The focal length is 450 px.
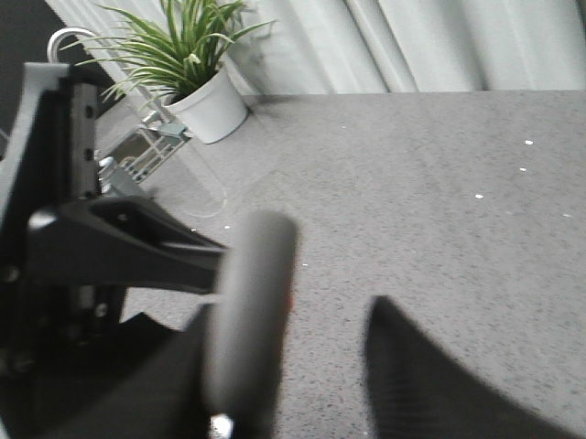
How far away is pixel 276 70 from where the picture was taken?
1041mm

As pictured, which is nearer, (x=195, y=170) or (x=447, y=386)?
(x=447, y=386)

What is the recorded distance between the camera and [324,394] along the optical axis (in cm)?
41.9

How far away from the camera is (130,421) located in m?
0.07

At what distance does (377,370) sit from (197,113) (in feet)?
3.35

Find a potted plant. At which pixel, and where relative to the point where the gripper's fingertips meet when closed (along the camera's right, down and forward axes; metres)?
(197, 69), offset (-0.228, -0.354, 0.911)

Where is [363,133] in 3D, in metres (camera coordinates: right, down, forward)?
(0.113, -0.129, 0.750)

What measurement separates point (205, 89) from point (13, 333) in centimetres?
94.1

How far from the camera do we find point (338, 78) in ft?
2.98

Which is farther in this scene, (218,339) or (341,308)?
(341,308)

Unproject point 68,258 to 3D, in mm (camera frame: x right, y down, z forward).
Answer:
(-72, 15, 142)

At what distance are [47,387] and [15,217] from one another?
6.0 centimetres

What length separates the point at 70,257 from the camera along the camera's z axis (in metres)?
0.14

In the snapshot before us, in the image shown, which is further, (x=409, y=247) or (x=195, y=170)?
(x=195, y=170)

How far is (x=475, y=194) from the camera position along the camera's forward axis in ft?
1.68

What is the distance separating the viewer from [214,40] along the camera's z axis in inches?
39.75

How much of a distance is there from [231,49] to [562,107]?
0.79 metres

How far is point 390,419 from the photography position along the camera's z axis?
9.1 centimetres
